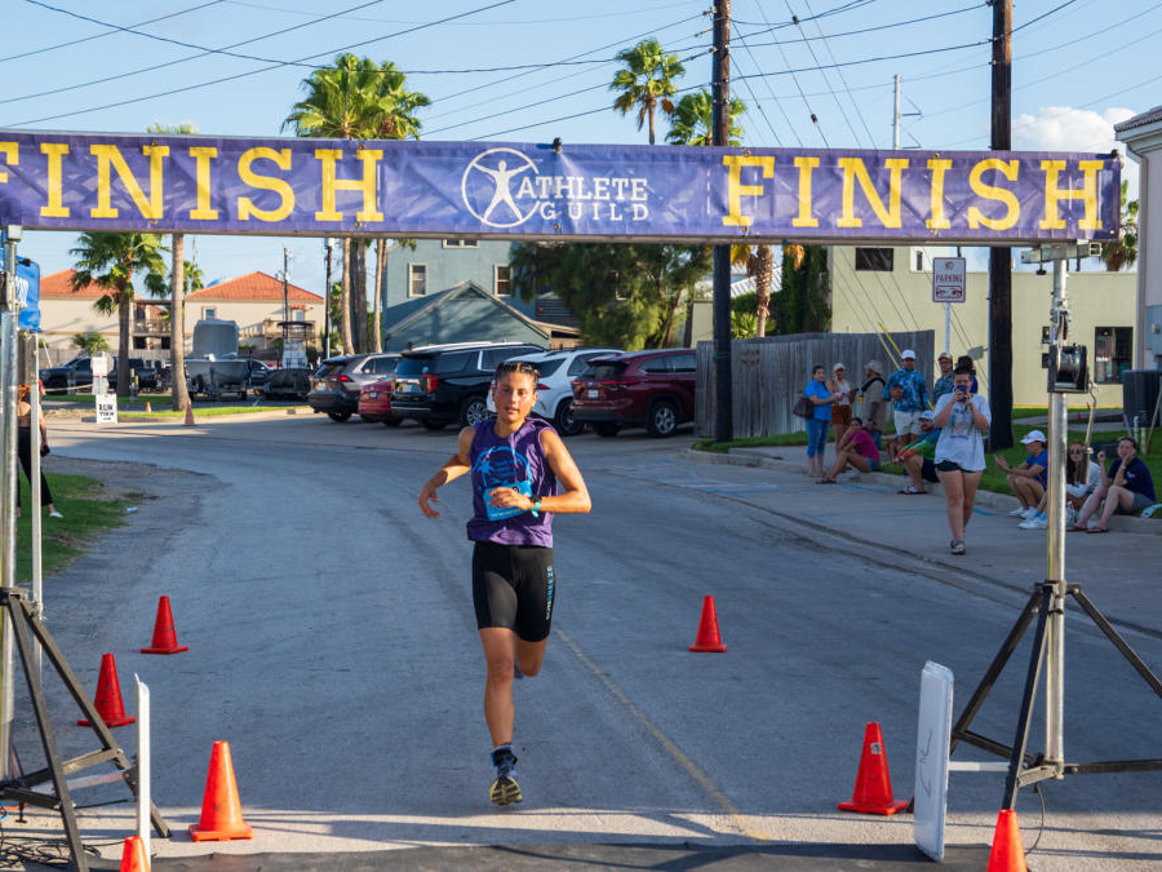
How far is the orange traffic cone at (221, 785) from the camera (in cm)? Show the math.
Edge pixels: (216, 741), (242, 839)
True size ≈ 38.8 cm
Size in the image = sqrt((242 - 216)^2 + (839 - 741)^2) = 101 px
Focal length ≈ 1470 px
Depth = focal length * true size / size in the image = 1470 * 38.8 / 101 = 564.7 cm
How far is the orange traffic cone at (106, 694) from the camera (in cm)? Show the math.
Edge pixels: (107, 652), (107, 727)
True size ≈ 38.4 cm
Size in the image = 727 - 652 = 75 px
Depth = focal length * true size / size in the image = 1470 * 38.4 / 75 = 752.6 cm
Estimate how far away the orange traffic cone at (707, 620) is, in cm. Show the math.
Edge pixels: (712, 594), (695, 652)
True size ≈ 37.7 cm
Size in the image = sqrt((712 - 695)^2 + (652 - 594)^2) = 60 px
Depth = focal length * true size / size in the image = 1470 * 37.7 / 60 = 923.7 cm
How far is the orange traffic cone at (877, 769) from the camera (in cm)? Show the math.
Edge pixels: (874, 721), (874, 814)
True size ≈ 37.0 cm
Size in the image = 814 - 721 = 93 px
Depth = focal length * true size / size in the image = 1470 * 37.0 / 93 = 584.8 cm
